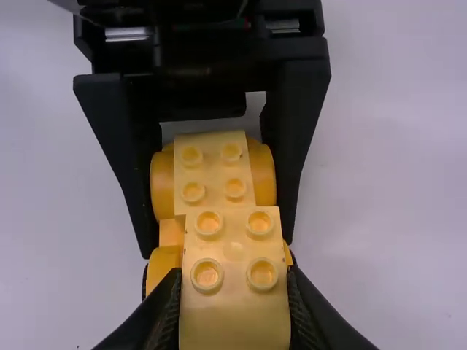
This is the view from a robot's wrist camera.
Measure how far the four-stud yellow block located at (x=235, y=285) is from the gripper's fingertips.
1.0 cm.
